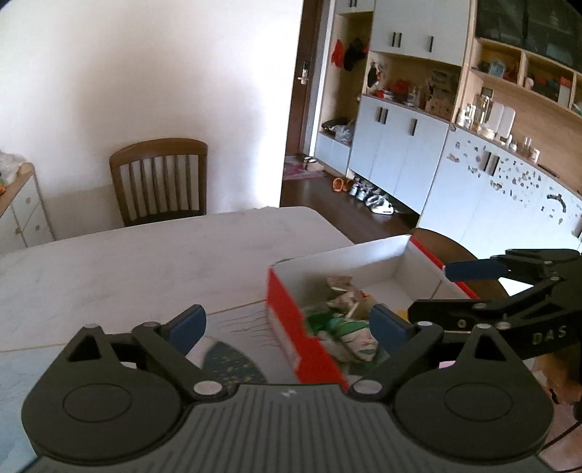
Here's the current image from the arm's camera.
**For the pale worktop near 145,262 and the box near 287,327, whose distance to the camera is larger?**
the pale worktop

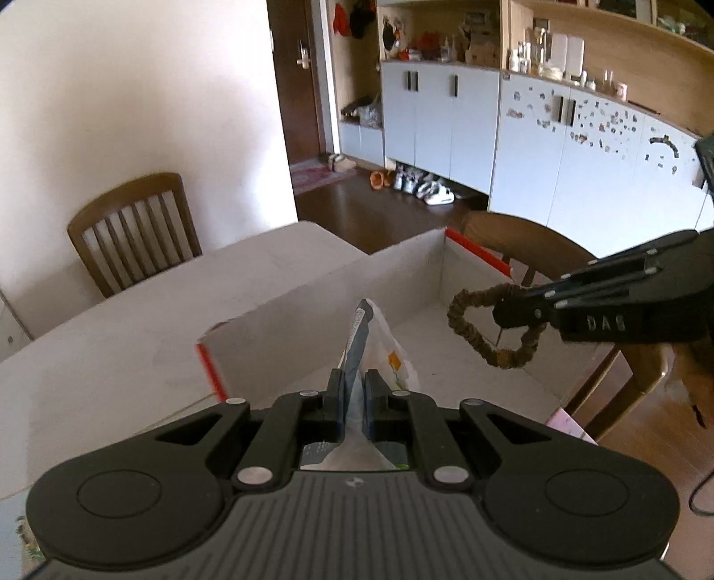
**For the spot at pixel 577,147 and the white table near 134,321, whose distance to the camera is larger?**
the spot at pixel 577,147

